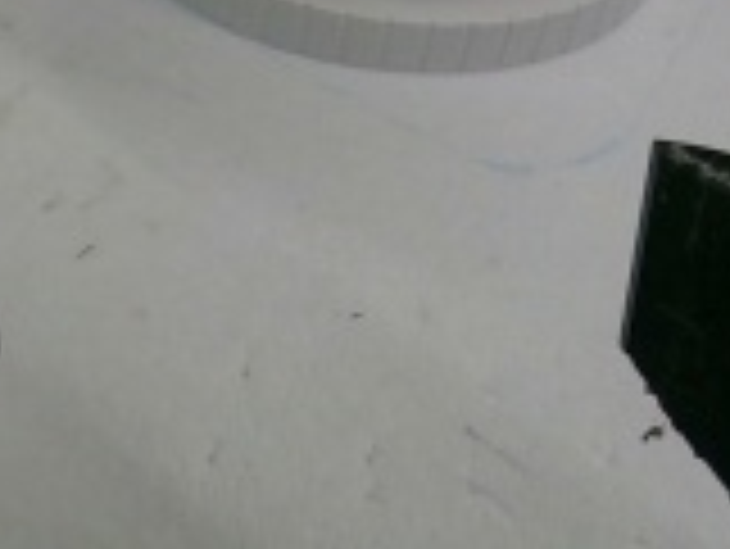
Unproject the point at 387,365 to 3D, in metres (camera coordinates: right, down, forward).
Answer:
(0.004, 0.017, 0.193)

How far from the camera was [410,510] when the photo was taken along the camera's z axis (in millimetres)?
174

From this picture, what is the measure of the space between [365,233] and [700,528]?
0.278 ft

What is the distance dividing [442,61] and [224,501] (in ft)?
0.418

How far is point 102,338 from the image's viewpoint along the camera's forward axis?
0.605 ft

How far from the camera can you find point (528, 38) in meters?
0.252

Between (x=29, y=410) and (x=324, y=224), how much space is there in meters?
0.074

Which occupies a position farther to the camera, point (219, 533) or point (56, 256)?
point (56, 256)

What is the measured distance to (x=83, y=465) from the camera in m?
0.168

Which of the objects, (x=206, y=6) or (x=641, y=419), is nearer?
(x=641, y=419)

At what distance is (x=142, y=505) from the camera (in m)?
0.166

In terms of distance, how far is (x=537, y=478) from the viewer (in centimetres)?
18.3

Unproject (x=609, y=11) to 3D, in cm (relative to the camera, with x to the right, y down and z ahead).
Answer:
(6.2, -6.8, 26.6)

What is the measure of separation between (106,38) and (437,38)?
8.1 centimetres

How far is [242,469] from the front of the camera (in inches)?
6.82

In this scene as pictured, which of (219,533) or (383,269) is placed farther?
(383,269)

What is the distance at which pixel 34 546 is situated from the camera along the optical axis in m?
0.158

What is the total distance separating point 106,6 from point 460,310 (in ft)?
0.396

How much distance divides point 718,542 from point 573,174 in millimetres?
88

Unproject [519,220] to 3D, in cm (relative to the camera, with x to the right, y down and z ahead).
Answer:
(3.3, -1.2, 22.3)

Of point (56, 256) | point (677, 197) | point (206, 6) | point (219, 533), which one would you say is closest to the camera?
point (677, 197)

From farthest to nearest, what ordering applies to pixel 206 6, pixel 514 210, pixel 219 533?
pixel 206 6, pixel 514 210, pixel 219 533

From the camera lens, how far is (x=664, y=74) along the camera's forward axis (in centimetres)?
26.3
